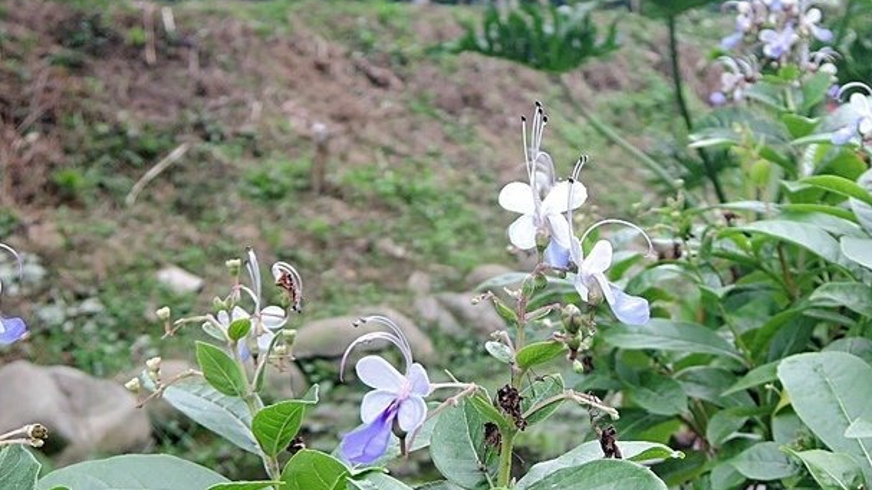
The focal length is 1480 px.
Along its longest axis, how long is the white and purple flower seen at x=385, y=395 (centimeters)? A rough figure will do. About 6 cm
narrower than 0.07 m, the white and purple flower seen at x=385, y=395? Yes
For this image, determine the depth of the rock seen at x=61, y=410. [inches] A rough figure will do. About 87 in
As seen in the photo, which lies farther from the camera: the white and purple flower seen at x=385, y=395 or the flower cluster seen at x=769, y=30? The flower cluster
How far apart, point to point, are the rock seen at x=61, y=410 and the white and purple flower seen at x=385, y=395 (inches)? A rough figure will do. About 66 in
